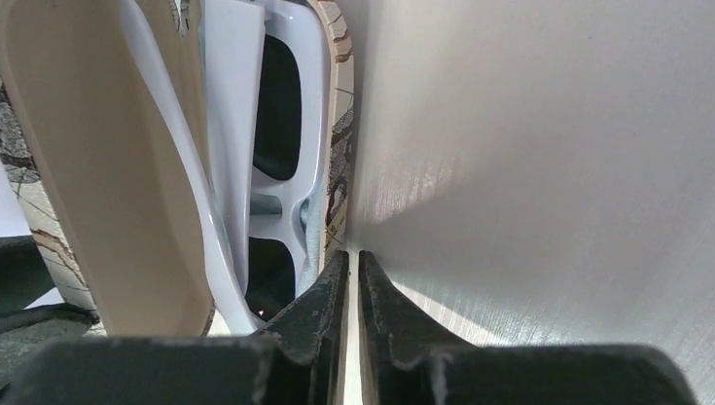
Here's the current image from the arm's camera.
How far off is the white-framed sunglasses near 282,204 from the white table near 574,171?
about 3.4 inches
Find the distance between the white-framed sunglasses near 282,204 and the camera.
about 5.4 inches
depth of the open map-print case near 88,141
about 4.2 inches
